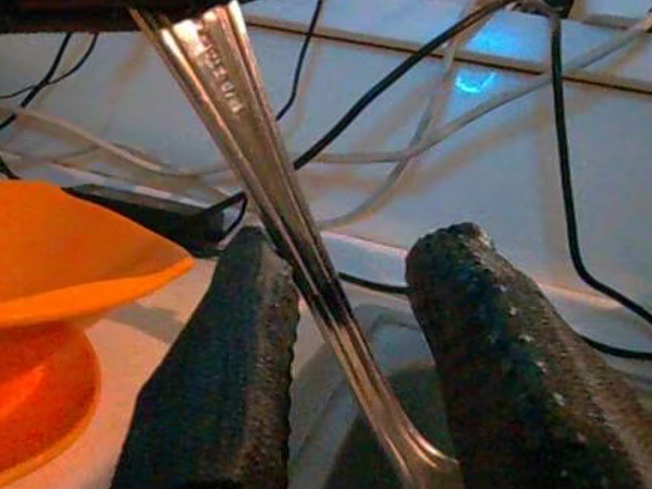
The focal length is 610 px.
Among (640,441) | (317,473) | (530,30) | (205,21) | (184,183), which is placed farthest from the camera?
(184,183)

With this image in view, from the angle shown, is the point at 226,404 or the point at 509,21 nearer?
the point at 226,404

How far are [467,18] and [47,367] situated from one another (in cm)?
35.0

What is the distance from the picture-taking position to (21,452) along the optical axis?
181 mm

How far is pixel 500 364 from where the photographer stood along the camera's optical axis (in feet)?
0.229

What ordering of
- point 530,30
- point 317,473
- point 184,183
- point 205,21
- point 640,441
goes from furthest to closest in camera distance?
point 184,183 → point 530,30 → point 317,473 → point 205,21 → point 640,441

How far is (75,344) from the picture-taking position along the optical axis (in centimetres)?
24.9

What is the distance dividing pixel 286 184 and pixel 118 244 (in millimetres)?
186

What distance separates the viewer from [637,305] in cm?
42.8

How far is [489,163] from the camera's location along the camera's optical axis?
470mm

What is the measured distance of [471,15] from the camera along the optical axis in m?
0.424

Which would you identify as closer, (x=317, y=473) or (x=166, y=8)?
(x=166, y=8)

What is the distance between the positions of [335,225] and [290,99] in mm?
112

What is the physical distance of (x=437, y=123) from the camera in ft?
1.546

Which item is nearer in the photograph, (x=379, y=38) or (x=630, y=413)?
(x=630, y=413)

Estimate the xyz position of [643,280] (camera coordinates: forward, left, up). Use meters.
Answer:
(0.461, -0.242, -0.027)

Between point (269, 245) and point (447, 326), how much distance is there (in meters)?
0.033

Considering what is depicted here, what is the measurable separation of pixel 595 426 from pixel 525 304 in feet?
0.060

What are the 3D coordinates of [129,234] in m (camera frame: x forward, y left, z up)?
(0.265, 0.088, 0.005)

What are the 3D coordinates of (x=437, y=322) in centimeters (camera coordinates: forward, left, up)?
(8.9, -1.6, -1.1)

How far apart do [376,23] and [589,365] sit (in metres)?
0.437

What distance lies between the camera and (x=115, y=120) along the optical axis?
1.788 feet

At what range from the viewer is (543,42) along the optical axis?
17.12 inches
